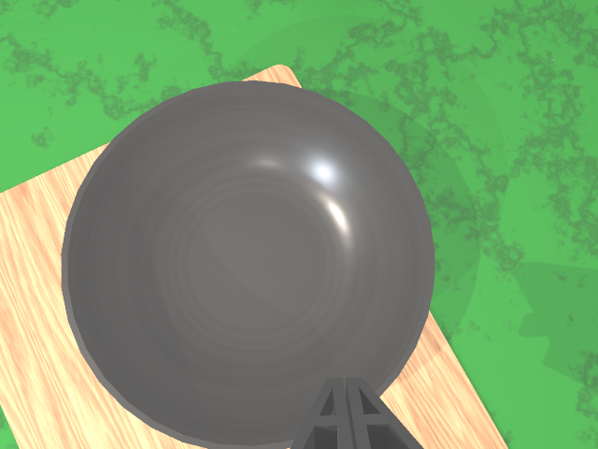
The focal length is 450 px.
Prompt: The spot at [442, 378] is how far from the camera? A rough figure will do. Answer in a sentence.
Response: The estimated depth of the spot at [442, 378] from the camera is 0.26 m.

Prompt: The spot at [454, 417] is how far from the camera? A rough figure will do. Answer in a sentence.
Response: The estimated depth of the spot at [454, 417] from the camera is 0.26 m.

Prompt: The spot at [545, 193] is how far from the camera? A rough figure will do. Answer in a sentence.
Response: The estimated depth of the spot at [545, 193] from the camera is 0.28 m.

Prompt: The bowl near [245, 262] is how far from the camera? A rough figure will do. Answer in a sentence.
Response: The estimated depth of the bowl near [245, 262] from the camera is 0.26 m.

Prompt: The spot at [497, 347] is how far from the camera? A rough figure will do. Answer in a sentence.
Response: The estimated depth of the spot at [497, 347] from the camera is 0.27 m.

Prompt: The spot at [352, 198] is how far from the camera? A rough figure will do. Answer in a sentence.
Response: The estimated depth of the spot at [352, 198] from the camera is 0.26 m.

